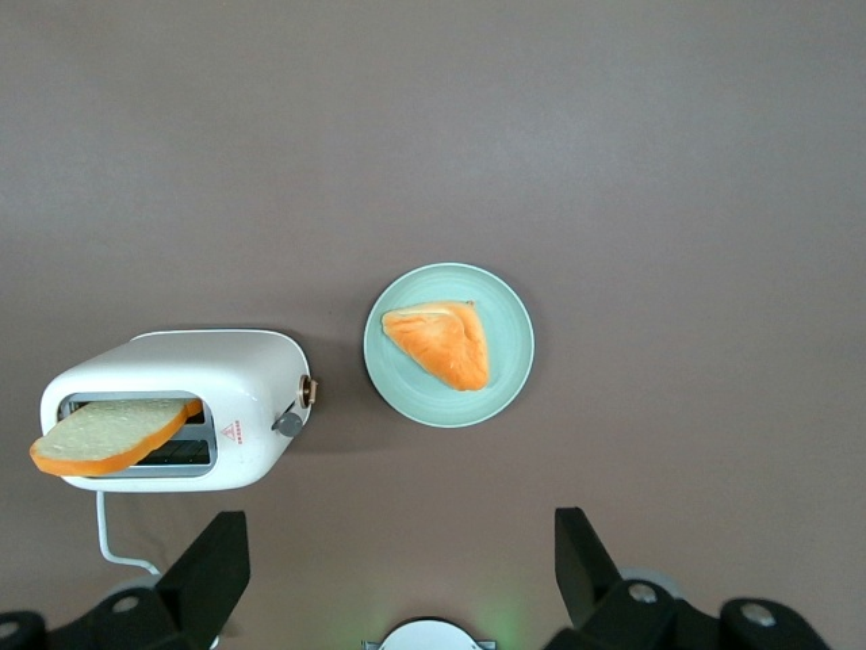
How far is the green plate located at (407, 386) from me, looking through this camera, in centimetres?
63.8 centimetres
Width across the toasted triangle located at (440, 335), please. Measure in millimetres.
95 millimetres
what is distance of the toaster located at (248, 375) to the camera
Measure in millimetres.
497 millimetres
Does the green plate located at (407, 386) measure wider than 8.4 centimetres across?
Yes
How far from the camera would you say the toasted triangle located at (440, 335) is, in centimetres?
58.3 centimetres
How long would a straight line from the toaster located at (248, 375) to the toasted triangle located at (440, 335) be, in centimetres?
20.6 centimetres
